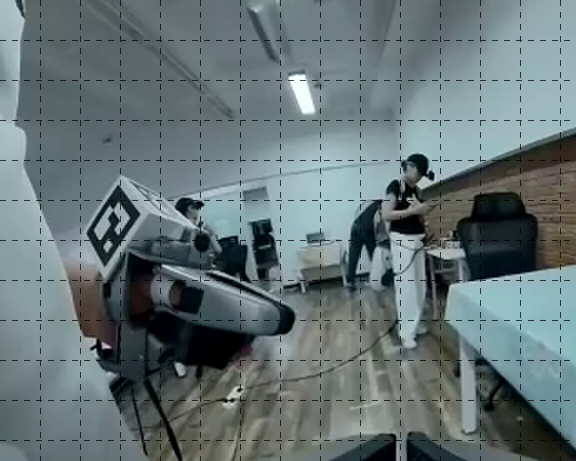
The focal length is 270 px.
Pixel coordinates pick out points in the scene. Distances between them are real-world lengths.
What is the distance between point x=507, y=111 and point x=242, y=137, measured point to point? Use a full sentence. Going straight from point x=507, y=111 to point x=242, y=137 covers 412 cm.
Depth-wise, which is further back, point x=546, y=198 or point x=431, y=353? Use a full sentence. Seen from the camera, of point x=546, y=198 and point x=431, y=353 the further one is point x=431, y=353.
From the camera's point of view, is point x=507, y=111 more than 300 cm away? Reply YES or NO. NO
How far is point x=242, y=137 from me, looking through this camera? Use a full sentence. The photo places point x=242, y=137 at a depth of 488 cm.
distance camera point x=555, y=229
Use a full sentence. Seen from the camera, point x=555, y=229 lies at a depth of 110 cm.
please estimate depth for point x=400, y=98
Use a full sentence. In camera coordinates, point x=400, y=98 has a depth of 422 cm.
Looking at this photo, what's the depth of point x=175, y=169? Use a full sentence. The camera is separated from point x=175, y=169 by 480 cm.
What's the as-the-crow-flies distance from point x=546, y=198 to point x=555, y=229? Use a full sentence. Between point x=546, y=198 and point x=555, y=229, the distance is 21 cm.
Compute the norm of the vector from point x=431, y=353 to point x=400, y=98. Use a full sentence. The actual distance between point x=431, y=353 and point x=400, y=98 is close to 405 cm.
